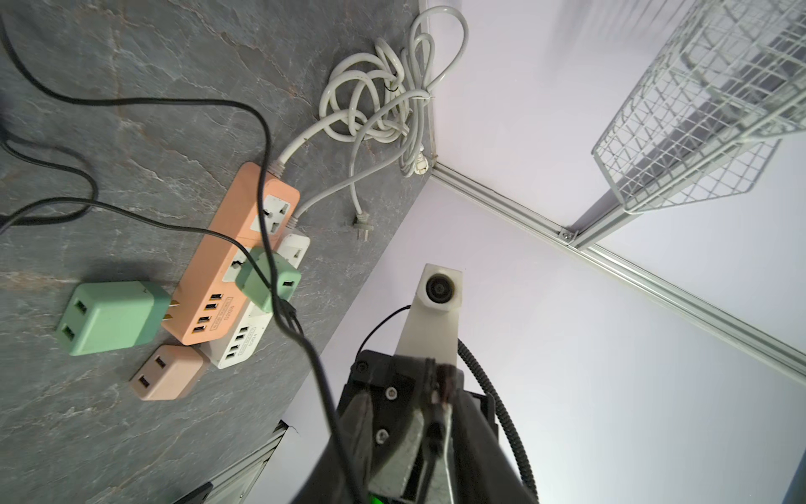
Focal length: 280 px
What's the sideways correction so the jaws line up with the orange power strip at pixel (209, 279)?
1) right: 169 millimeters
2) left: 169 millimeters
2)
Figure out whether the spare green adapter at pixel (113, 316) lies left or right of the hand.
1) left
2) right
1)
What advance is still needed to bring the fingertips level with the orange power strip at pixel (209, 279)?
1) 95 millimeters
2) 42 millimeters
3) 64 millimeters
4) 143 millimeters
4)
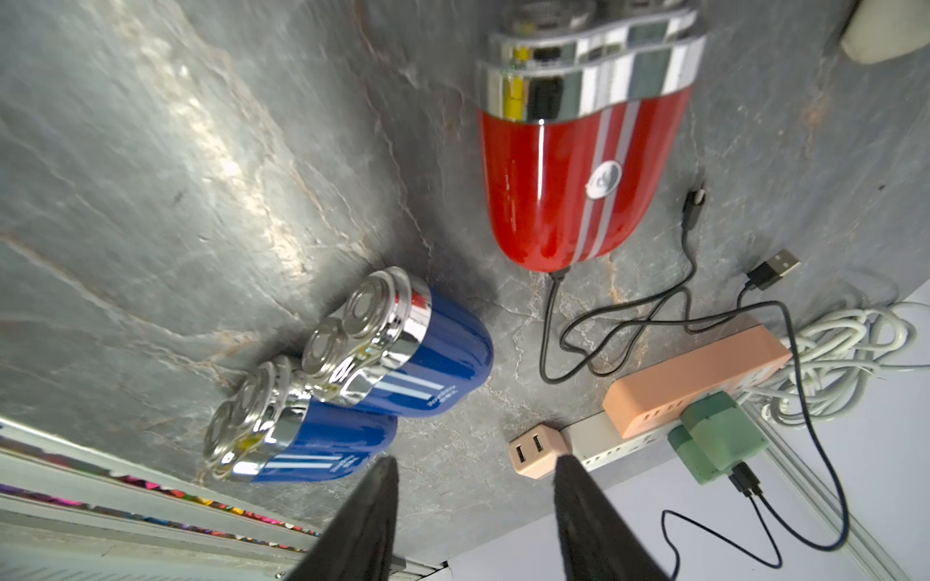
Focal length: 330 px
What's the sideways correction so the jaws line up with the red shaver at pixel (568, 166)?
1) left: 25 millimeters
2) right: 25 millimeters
2)
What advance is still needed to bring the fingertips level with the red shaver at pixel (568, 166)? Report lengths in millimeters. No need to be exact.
24 millimeters
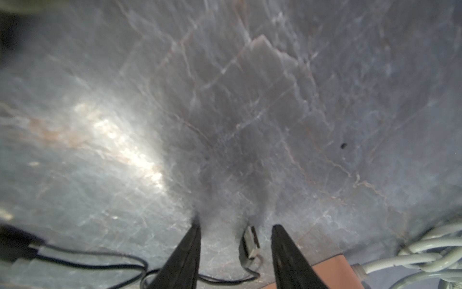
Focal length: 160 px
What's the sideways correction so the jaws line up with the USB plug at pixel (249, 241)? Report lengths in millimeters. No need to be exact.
right: 10 millimeters
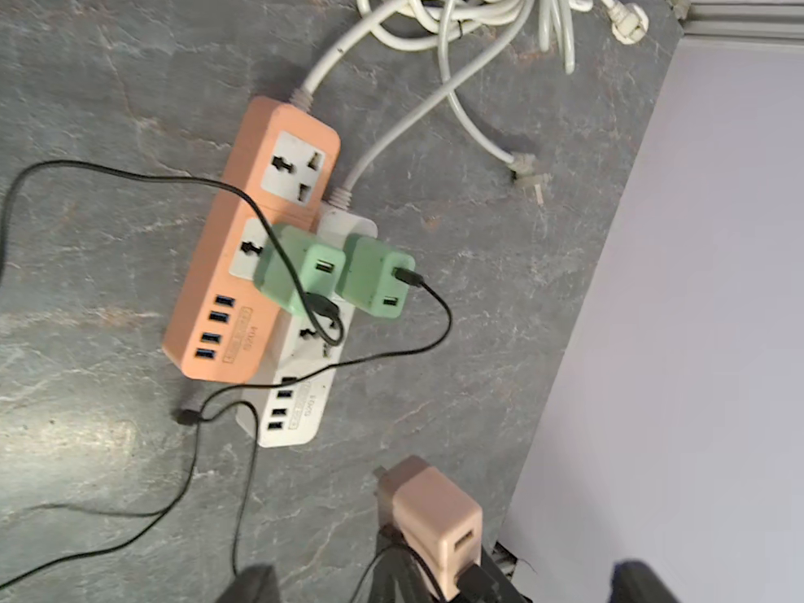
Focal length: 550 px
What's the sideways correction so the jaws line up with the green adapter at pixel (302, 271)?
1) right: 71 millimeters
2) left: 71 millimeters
2)
